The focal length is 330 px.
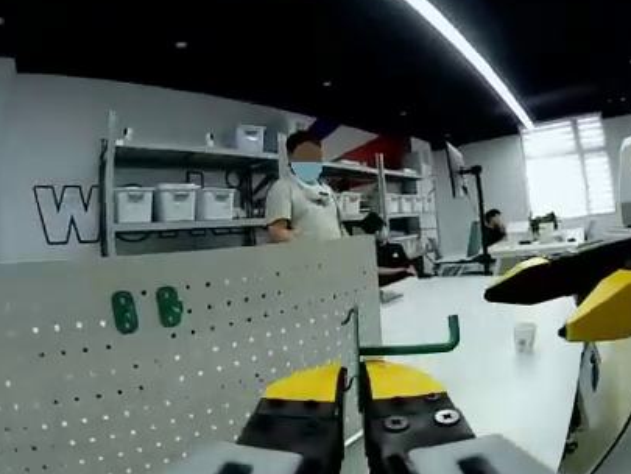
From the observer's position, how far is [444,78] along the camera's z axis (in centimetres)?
337.6

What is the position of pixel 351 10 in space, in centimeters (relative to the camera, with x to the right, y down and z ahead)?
(24.4, -176.8, 213.1)

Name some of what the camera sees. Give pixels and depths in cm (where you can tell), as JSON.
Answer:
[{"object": "pegboard before shelves", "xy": [179, 367], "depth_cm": 32.9}, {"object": "hook", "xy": [410, 348]}, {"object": "table", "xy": [497, 368], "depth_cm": 67.8}, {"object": "cup", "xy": [524, 337], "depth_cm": 70.3}]

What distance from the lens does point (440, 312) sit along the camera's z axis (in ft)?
4.13

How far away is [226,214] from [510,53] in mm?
3290

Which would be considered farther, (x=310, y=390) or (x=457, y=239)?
(x=457, y=239)

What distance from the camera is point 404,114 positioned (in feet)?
14.43

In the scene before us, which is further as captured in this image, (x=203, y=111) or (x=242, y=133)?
(x=203, y=111)

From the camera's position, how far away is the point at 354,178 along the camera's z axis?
164.63 inches

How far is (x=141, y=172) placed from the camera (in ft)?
8.34

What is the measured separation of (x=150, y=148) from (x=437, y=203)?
15.640 ft

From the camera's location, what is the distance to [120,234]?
2430 millimetres

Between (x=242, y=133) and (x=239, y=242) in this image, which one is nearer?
(x=242, y=133)

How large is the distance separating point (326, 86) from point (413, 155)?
6.994 ft

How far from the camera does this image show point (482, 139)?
5.36 metres

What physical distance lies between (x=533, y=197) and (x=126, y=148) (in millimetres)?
5837

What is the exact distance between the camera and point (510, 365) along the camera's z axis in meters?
0.67

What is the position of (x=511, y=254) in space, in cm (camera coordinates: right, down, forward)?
(197.5, 21.7, 291.6)
